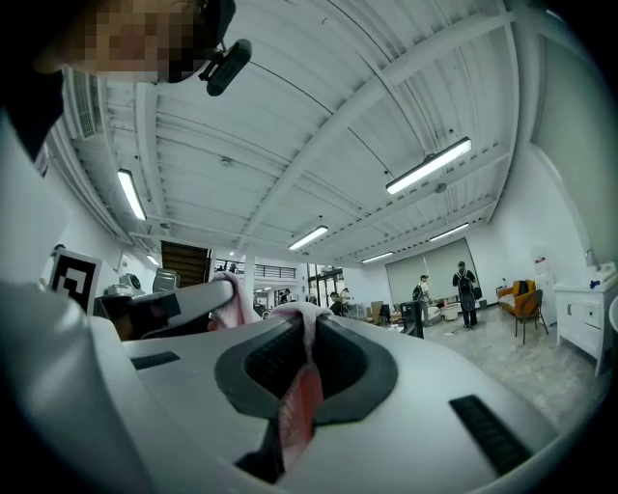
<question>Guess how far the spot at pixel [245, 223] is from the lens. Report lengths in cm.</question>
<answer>About 300.4 centimeters from the camera.</answer>
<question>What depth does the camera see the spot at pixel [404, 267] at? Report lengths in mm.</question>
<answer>Looks like 5168 millimeters.</answer>
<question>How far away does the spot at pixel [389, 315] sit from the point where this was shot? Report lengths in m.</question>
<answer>4.829 meters or so.</answer>
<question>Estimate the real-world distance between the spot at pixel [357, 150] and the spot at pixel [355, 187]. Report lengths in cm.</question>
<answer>Roughly 67.6 centimeters in a straight line.</answer>
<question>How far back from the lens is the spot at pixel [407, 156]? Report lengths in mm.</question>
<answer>Roughly 1605 millimeters.</answer>
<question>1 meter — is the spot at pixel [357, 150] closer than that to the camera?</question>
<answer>No</answer>
